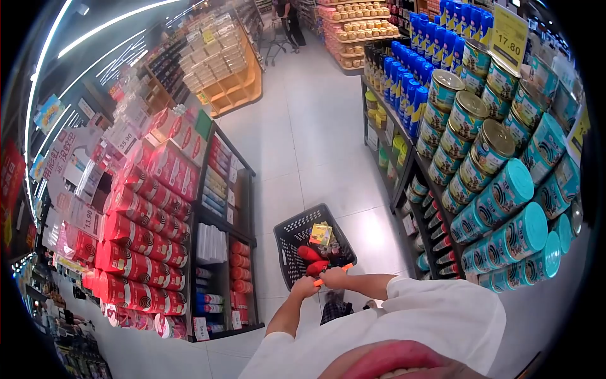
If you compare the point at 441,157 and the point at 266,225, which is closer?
the point at 441,157

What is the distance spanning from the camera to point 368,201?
1.62 meters

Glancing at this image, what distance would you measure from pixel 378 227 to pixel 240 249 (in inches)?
44.15

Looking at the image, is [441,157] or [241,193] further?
[241,193]

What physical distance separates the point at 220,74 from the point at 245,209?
6.659 feet

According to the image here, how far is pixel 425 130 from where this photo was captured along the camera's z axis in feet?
2.26

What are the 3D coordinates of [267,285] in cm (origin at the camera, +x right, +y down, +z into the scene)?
(-26.0, 92.8, 149.7)

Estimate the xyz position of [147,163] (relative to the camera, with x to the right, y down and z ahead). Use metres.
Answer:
(-0.882, -0.088, 0.894)

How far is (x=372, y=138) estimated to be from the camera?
65.28 inches

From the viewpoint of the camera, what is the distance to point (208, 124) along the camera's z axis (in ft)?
4.50

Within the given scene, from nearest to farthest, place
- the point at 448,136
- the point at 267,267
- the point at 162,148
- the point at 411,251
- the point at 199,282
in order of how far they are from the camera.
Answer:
1. the point at 448,136
2. the point at 162,148
3. the point at 199,282
4. the point at 411,251
5. the point at 267,267

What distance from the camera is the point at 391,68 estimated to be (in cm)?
82.9

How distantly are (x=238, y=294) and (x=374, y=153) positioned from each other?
1.66 m

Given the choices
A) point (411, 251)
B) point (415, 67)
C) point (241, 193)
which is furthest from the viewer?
point (241, 193)

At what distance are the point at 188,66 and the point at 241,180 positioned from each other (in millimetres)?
2081

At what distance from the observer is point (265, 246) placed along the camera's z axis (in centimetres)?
163.7

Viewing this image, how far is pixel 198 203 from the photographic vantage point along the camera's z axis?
1069 millimetres

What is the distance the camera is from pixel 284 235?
1.27 m

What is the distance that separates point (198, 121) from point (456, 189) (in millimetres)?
1569

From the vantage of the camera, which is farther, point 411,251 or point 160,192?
point 411,251

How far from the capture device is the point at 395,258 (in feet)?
4.28

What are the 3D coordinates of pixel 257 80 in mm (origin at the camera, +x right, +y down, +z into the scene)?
(-673, -1626, 2919)

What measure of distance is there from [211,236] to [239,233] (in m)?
0.39
